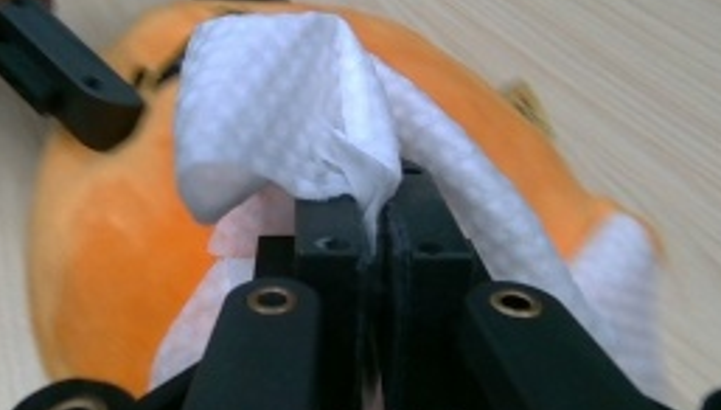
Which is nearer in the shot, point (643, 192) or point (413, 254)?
point (413, 254)

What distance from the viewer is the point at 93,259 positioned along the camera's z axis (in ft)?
0.34

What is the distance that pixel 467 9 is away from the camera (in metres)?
0.31

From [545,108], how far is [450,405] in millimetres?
205

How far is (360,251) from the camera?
7.5 centimetres

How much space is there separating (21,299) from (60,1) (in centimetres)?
18.8

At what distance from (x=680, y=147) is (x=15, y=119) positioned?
0.27 metres

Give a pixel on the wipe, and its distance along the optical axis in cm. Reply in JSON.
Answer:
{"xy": [279, 116], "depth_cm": 8.7}

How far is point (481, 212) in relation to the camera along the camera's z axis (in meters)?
0.10

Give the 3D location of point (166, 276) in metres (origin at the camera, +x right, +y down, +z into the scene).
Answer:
(-0.032, 0.012, 0.098)

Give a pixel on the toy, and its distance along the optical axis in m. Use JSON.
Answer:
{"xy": [102, 242], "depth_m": 0.105}

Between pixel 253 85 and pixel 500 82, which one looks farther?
pixel 500 82

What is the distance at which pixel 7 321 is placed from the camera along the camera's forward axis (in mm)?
184

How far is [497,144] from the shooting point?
0.398 feet

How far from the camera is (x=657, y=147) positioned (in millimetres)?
249

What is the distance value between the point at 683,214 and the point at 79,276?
203mm

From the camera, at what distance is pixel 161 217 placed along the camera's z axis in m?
0.10

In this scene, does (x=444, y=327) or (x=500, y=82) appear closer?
(x=444, y=327)

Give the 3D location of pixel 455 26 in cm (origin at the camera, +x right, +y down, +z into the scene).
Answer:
(4.6, -8.8, 30.0)
